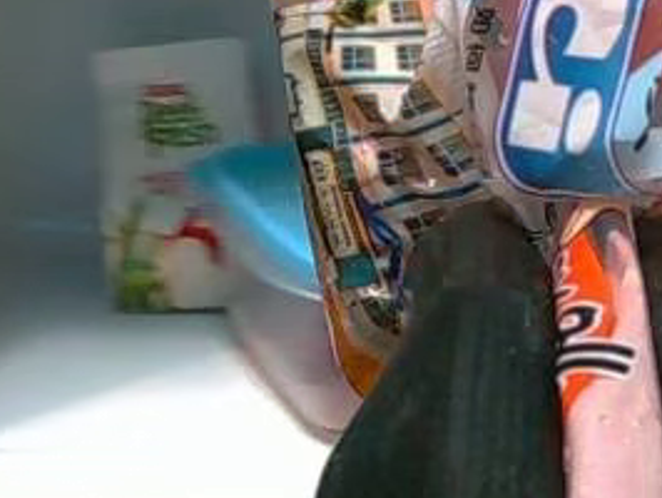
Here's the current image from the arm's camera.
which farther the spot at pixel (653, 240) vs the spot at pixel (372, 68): spot at pixel (372, 68)
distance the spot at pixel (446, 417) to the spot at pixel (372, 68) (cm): 5.7
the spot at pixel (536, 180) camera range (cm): 8.6
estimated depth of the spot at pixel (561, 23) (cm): 8.6
